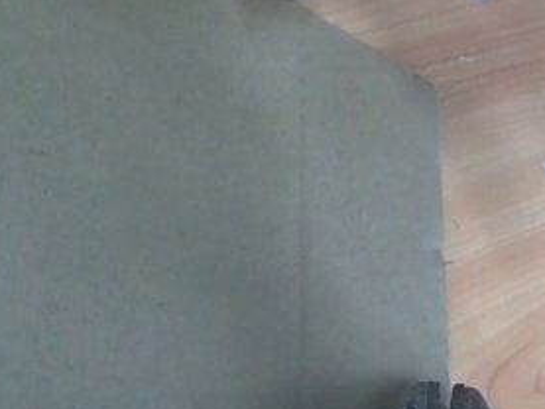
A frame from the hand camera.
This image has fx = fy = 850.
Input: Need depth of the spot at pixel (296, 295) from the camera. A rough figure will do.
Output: Depth: 150mm.
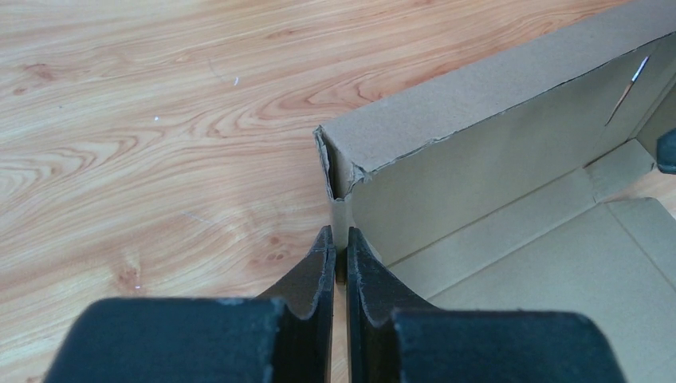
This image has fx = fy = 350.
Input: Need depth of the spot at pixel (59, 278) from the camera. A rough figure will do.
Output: Depth: 209mm.
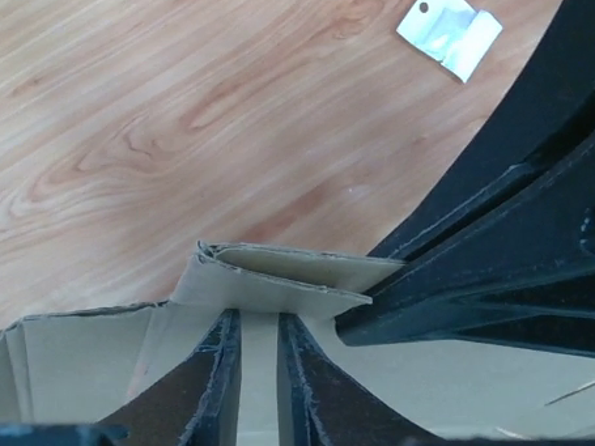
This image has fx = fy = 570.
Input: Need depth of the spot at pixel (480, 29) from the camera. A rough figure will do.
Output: Depth: 432mm.
